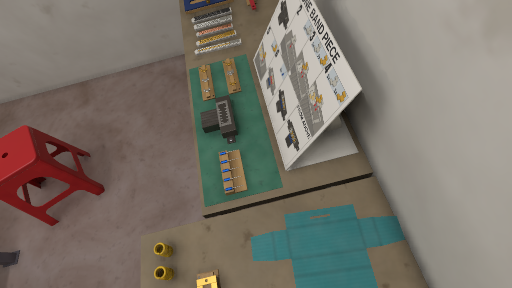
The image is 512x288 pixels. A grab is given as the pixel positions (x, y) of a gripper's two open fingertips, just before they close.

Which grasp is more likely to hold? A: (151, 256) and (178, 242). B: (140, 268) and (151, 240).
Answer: A

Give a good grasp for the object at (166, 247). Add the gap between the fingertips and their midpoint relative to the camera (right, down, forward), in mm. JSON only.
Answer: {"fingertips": [[161, 261], [169, 240]], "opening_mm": 47, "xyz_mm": [-210, 247, 632]}

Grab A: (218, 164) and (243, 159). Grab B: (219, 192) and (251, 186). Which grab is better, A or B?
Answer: A

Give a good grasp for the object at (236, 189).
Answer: [[221, 177], [246, 170]]

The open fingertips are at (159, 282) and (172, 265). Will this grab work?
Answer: Yes

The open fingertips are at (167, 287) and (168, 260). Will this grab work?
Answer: Yes

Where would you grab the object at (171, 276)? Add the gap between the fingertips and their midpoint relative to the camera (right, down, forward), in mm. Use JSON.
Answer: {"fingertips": [[162, 285], [169, 262]], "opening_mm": 47, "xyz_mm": [-200, 289, 607]}

